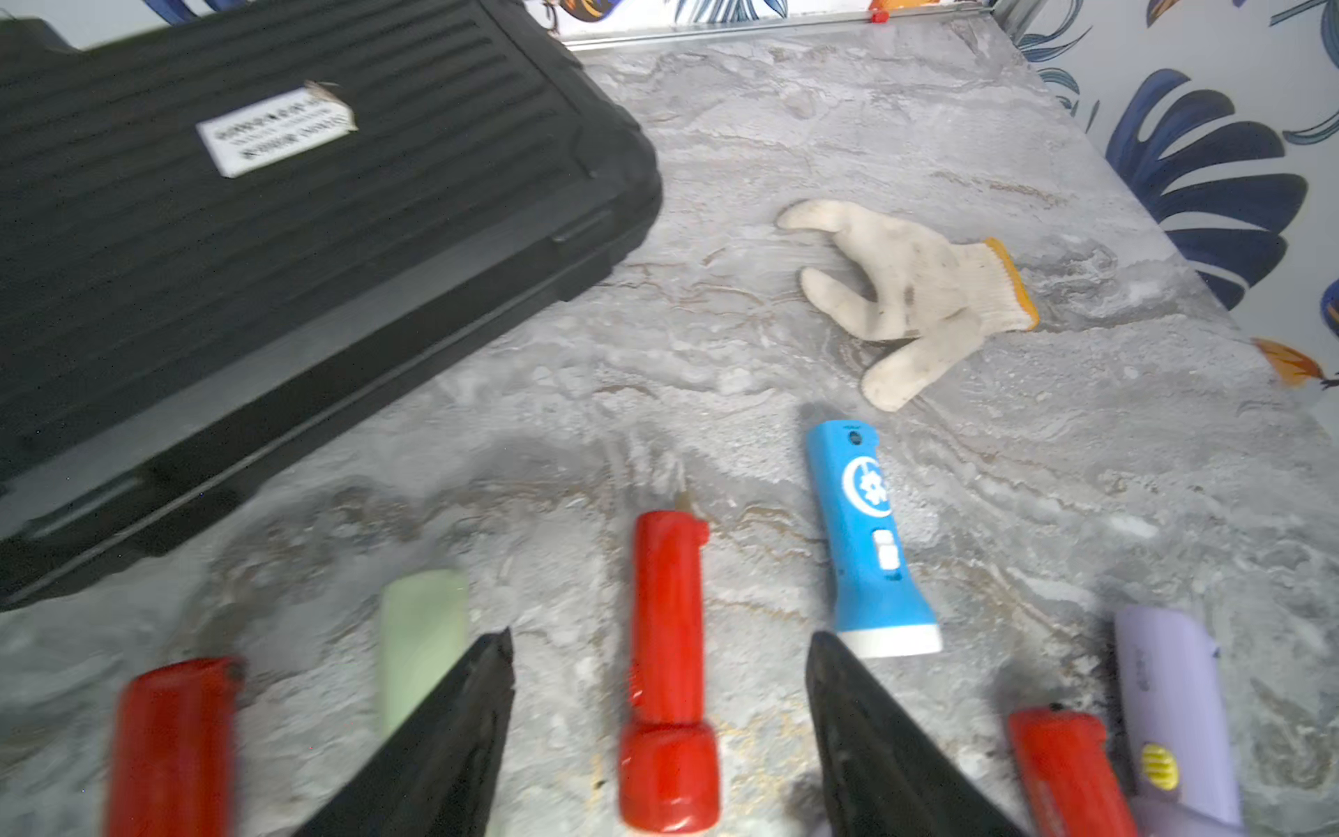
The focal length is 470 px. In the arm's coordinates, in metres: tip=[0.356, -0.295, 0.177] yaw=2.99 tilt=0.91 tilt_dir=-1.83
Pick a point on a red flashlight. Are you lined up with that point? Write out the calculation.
Red flashlight: at (667, 616)
Where the gripper would land if it went straight down: (616, 640)
Gap right in the picture ≈ 0.022 m
Gap up in the picture ≈ 0.009 m
Picture right, in the arm's axes = (cos(yaw), sin(yaw)) = (cos(2.99), sin(2.99)) = (-0.989, 0.151)
Picture up, in the arm's axes = (-sin(yaw), cos(yaw)) = (-0.151, -0.989)
Move = gap right · picture right + gap up · picture up = 0.022 · (-0.989, 0.151) + 0.009 · (-0.151, -0.989) = (-0.023, -0.006) m
New position = tip + move = (0.356, -0.295) + (-0.023, -0.006) = (0.333, -0.301) m
Length of the move = √((-0.023)² + (-0.006)²) = 0.024 m
Lined up (within 0.02 m)? 0.024 ≥ 0.02, so no
